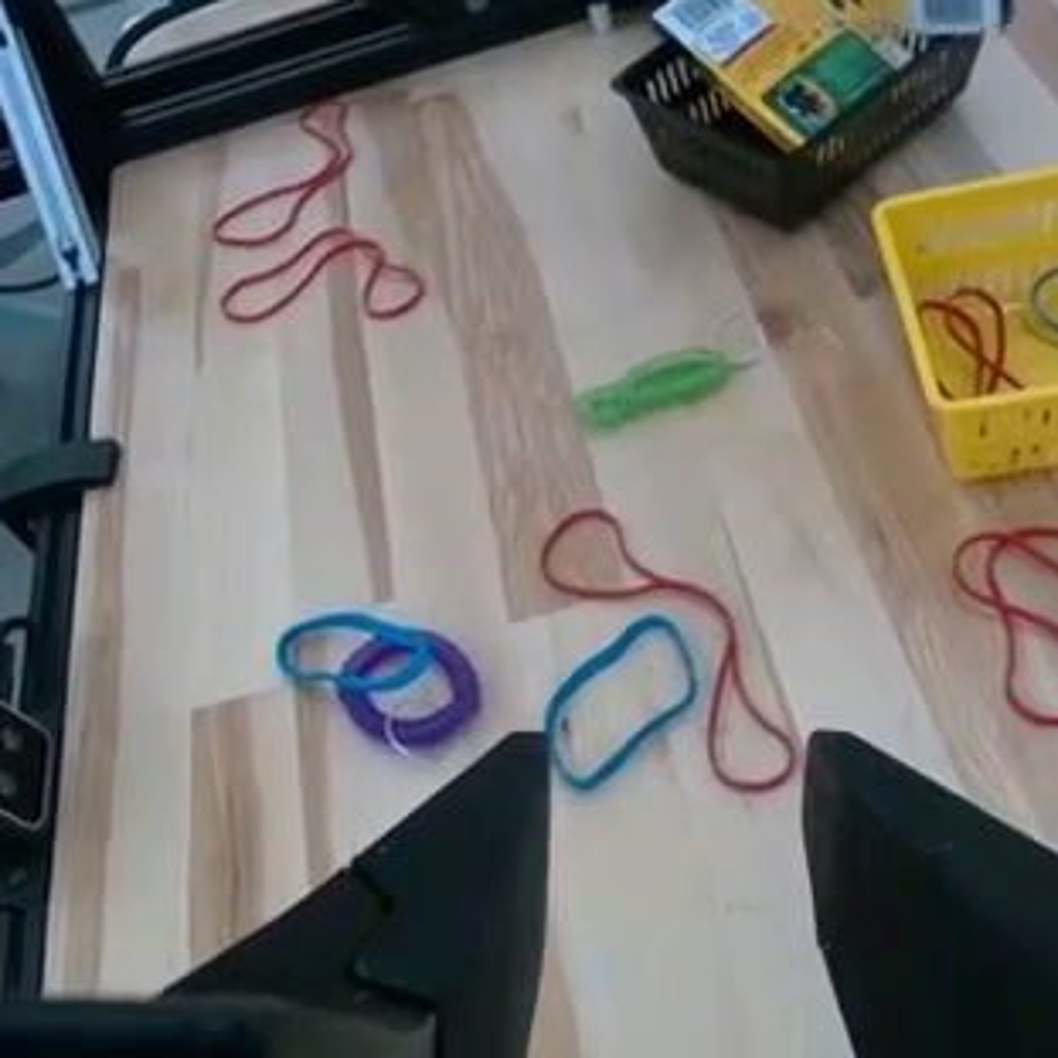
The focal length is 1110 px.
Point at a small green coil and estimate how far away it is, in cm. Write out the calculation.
Location: (675, 379)
Endpoints: (578, 412), (729, 360)
Size in the image = √((729 - 578)² + (412 - 360)²) = 160 px
Physical size ≈ 6.9 cm
Distance = focal length · physical size / size in the image = 1110 · 6.9 / 160 = 47.9 cm
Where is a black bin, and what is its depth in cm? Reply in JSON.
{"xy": [780, 185], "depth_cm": 47.9}
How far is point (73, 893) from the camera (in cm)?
40.0
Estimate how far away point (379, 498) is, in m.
0.476
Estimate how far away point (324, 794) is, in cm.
40.2
